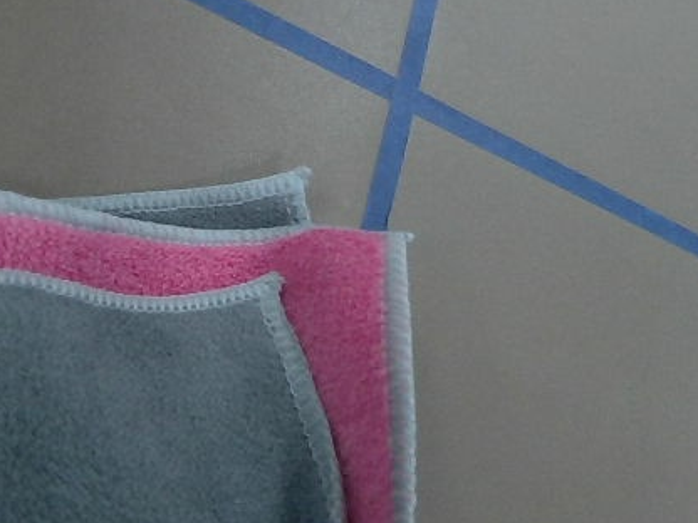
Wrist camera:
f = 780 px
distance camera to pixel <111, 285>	20.4 cm
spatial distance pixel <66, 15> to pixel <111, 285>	8.2 cm
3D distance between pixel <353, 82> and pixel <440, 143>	3.9 cm
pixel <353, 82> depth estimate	26.5 cm
